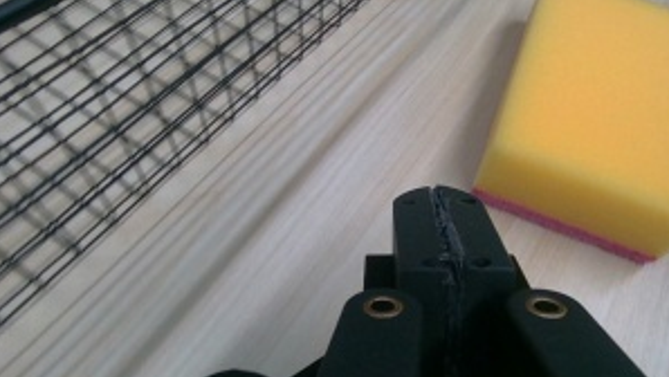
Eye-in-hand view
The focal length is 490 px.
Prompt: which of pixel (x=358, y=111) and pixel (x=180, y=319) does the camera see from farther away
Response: Pixel (x=358, y=111)

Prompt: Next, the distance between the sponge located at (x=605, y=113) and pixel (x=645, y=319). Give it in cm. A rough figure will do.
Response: 7cm

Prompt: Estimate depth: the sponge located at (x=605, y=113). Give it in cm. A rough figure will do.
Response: 16cm

